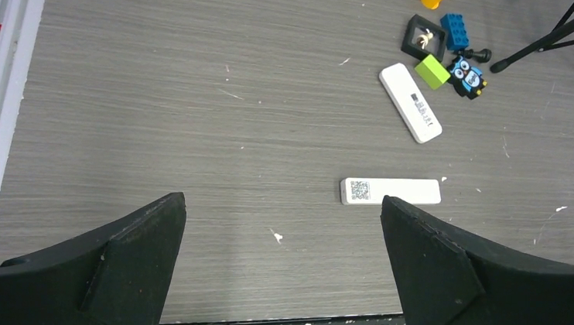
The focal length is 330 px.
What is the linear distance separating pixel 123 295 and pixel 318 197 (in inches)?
14.97

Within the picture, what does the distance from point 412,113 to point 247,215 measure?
0.295m

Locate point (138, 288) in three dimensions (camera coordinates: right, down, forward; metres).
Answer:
(-0.046, 0.039, 0.103)

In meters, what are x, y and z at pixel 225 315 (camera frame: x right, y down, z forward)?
(-0.073, 0.182, 0.398)

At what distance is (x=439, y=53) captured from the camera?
0.567 m

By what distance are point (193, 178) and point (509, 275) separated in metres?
0.399

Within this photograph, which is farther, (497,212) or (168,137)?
(497,212)

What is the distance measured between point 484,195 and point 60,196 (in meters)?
0.600

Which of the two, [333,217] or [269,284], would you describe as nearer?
[269,284]

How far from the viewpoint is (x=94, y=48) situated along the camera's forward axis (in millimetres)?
438

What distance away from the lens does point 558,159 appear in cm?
59.2

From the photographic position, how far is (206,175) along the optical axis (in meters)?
0.433

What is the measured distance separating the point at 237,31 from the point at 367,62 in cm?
21.2

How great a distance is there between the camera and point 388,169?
0.502 metres

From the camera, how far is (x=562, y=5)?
0.703 metres

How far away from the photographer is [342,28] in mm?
546

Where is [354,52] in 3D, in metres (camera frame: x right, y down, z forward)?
(0.110, -0.179, 0.540)

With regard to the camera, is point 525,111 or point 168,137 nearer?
point 168,137

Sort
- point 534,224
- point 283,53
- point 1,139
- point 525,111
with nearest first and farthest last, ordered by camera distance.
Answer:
point 1,139
point 283,53
point 534,224
point 525,111

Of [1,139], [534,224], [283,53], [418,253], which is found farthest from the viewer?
[534,224]

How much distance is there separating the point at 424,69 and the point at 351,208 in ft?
0.880

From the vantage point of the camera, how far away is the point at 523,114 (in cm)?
59.8

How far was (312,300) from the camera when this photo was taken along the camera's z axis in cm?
42.7
